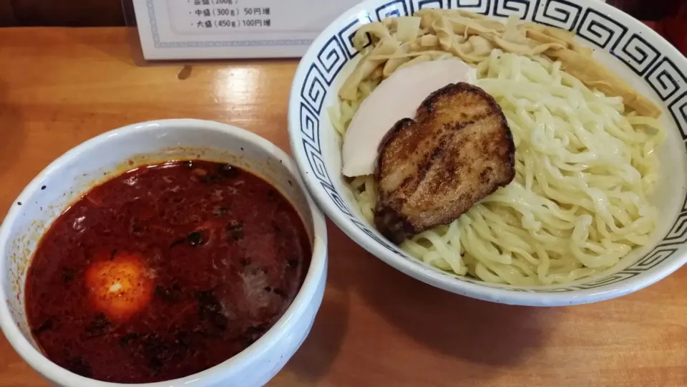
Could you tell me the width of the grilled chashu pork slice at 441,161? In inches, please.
roughly 2.2 inches
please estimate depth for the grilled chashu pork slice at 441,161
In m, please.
Looks like 0.403 meters.
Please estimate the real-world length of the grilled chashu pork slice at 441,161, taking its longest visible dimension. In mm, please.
It measures roughly 87 millimeters.
